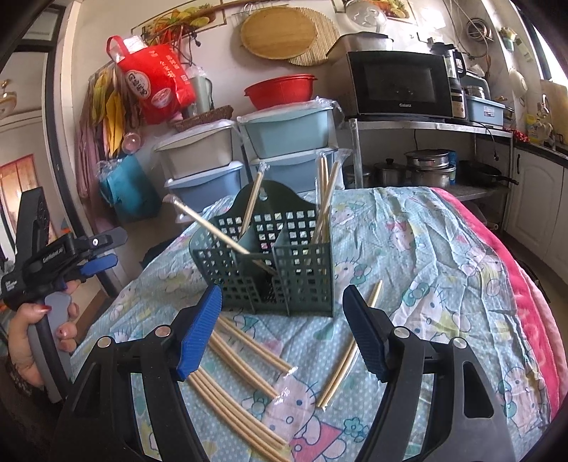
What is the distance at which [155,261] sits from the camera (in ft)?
1.551

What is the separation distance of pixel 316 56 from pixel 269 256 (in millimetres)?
1079

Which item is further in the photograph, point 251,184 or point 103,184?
point 103,184

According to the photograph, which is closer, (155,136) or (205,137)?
(205,137)

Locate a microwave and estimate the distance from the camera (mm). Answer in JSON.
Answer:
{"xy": [401, 82], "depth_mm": 546}

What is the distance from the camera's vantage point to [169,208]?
1.126m

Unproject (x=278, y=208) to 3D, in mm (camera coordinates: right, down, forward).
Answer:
(-5, -33, 285)

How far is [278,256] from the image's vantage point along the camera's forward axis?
0.764 feet

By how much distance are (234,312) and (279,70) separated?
3.513 ft

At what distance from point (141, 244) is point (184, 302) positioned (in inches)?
45.54

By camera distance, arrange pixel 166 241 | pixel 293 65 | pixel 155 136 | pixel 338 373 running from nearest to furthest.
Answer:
pixel 338 373, pixel 293 65, pixel 155 136, pixel 166 241

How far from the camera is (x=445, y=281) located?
23.3 cm

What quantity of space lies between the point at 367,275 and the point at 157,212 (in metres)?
1.165

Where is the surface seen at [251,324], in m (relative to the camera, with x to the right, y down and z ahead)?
(-0.041, 0.118, 0.266)

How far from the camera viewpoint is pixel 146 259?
1054mm

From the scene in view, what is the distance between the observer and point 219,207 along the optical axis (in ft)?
2.233

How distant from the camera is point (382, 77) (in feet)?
1.847

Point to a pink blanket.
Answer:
[514,284]

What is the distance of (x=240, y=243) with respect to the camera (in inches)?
10.25

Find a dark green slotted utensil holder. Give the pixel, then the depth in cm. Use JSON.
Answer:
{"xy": [269, 263], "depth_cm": 24.8}
